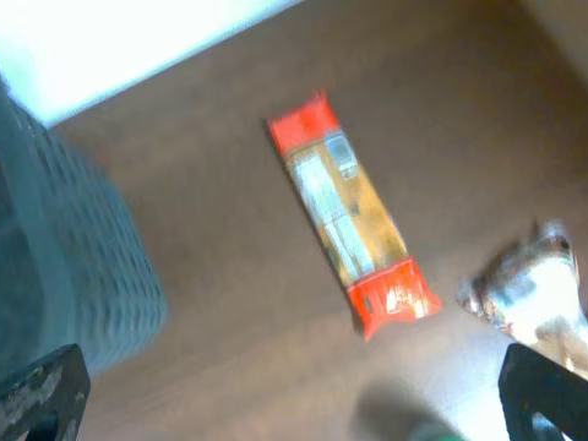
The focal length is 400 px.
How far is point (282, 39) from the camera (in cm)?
57.7
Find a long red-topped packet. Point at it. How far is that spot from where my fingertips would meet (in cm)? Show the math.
Where the fingertips would meet: pixel (297, 365), depth ~ 9.5 cm
Long red-topped packet: pixel (390, 294), depth ~ 45.2 cm
Ahead = object depth - fingertip depth = 45.2 - 9.5 = 35.7 cm
Right of the fingertips ~ 10.5 cm
Down from the fingertips ~ 5.1 cm
Straight-line distance = sqrt(ahead**2 + right**2 + down**2) = sqrt(35.7**2 + 10.5**2 + 5.1**2) = 37.6 cm
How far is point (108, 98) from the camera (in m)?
0.58
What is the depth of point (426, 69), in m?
0.55
